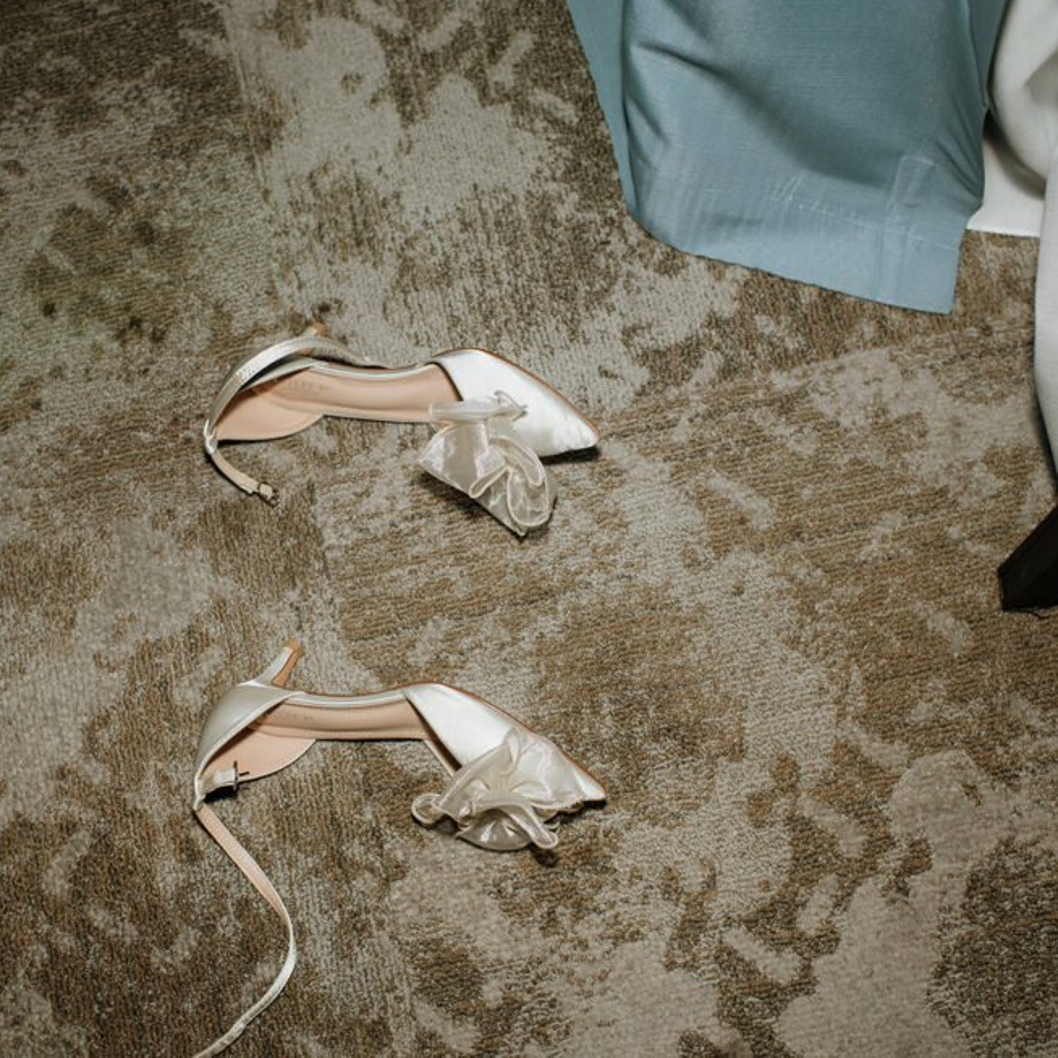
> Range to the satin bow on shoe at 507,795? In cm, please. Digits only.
66.5
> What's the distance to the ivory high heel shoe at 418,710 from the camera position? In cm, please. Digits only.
69.4
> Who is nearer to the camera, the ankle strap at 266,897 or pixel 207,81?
ankle strap at 266,897
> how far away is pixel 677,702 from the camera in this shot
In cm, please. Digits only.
72.0
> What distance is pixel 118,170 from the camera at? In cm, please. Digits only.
83.1
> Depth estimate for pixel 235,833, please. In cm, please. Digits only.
72.4
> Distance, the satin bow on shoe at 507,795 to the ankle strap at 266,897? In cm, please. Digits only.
16.4
